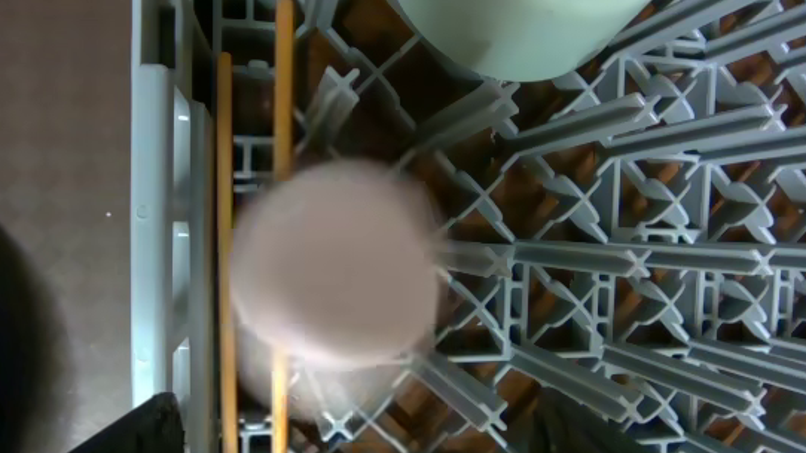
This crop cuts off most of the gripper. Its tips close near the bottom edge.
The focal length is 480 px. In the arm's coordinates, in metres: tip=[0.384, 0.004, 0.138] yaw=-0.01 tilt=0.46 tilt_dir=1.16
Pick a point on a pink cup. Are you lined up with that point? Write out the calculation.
Pink cup: pixel (339, 266)
Going straight down, the gripper lands at: (320, 378)
Offset right in the image ≈ 0.005 m
Offset up in the image ≈ 0.031 m
Image right, in the arm's axes = (cos(yaw), sin(yaw)) = (cos(-0.01), sin(-0.01)) = (1.000, -0.010)
Image up, in the arm's axes = (-sin(yaw), cos(yaw)) = (0.010, 1.000)
Move = offset right × image right + offset up × image up = 0.005 × (1.000, -0.010) + 0.031 × (0.010, 1.000) = (0.005, 0.031) m
Target = tip + move = (0.384, 0.004) + (0.005, 0.031) = (0.389, 0.035) m
Length of the move = √(0.005² + 0.031²) = 0.031 m
Lined up (within 0.02 m)? 0.031 ≥ 0.02, so no
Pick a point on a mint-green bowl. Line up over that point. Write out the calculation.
Mint-green bowl: pixel (516, 28)
Going straight down, the gripper lands at: (320, 378)
Offset right in the image ≈ 0.072 m
Offset up in the image ≈ 0.115 m
Image right, in the arm's axes = (cos(yaw), sin(yaw)) = (cos(-0.01), sin(-0.01)) = (1.000, -0.010)
Image up, in the arm's axes = (-sin(yaw), cos(yaw)) = (0.010, 1.000)
Move = offset right × image right + offset up × image up = 0.072 × (1.000, -0.010) + 0.115 × (0.010, 1.000) = (0.073, 0.114) m
Target = tip + move = (0.384, 0.004) + (0.073, 0.114) = (0.457, 0.118) m
Length of the move = √(0.073² + 0.114²) = 0.135 m
Already lined up (within 0.02 m)? 0.135 ≥ 0.02, so no
